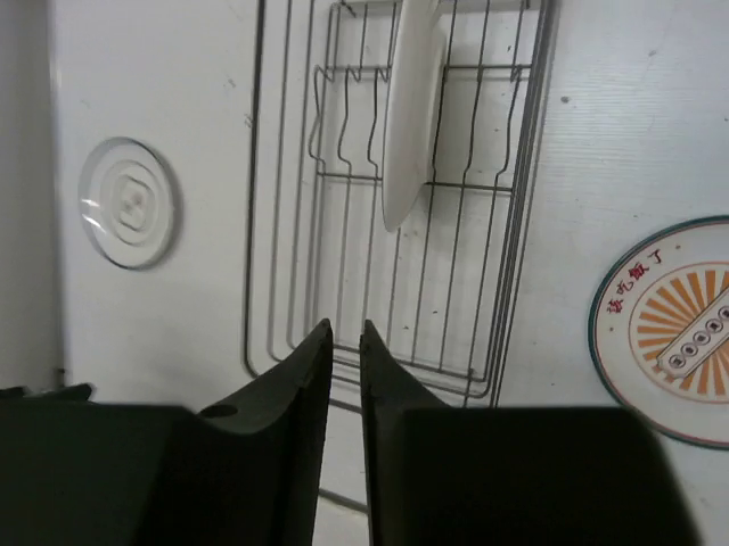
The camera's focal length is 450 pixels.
Compare the depth of the surface at (x=198, y=358) and the surface at (x=608, y=25); which is closer to the camera?
=> the surface at (x=608, y=25)
Is the camera closer to the surface at (x=607, y=215) than to the surface at (x=285, y=170)? True or false?
=> true
what is distance between the surface at (x=557, y=363) and the surface at (x=607, y=215)
(in m)
=> roughly 0.148 metres
Distance from the surface at (x=285, y=170) to the surface at (x=162, y=35)? (in m)
=> roughly 0.242 metres
